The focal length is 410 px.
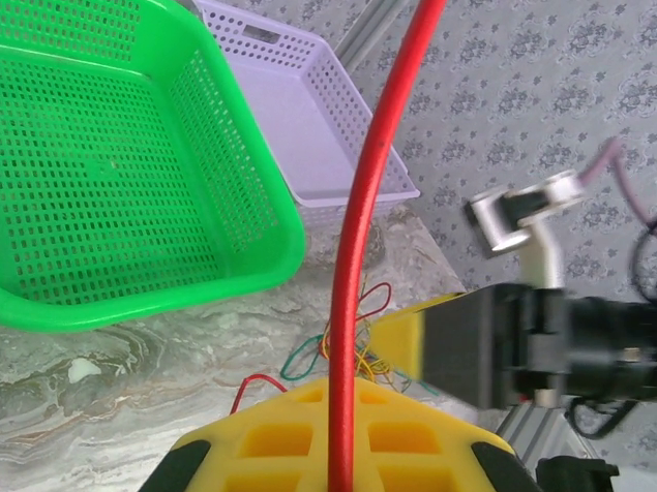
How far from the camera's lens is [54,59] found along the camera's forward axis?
0.438 meters

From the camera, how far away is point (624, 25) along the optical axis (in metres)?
0.559

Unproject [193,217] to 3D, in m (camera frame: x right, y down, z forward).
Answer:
(-0.146, -0.031, 0.444)

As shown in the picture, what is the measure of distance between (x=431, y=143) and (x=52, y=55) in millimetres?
602

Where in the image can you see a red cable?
(354, 237)

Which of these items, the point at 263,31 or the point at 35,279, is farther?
the point at 263,31

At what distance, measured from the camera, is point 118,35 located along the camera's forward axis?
46.1 centimetres

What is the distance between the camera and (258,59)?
2.170ft

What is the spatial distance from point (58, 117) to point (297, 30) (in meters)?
0.400

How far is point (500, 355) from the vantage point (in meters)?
0.198

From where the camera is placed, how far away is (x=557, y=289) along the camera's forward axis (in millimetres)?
201

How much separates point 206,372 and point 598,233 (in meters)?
0.606

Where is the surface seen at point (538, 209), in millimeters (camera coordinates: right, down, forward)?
(122, -21, 232)

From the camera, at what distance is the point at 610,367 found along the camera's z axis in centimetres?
20.7

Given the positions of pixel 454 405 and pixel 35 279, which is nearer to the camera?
pixel 35 279

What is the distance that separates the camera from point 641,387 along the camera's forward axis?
20.9 cm

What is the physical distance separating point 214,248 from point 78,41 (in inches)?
10.71

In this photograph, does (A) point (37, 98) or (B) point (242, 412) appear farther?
(A) point (37, 98)
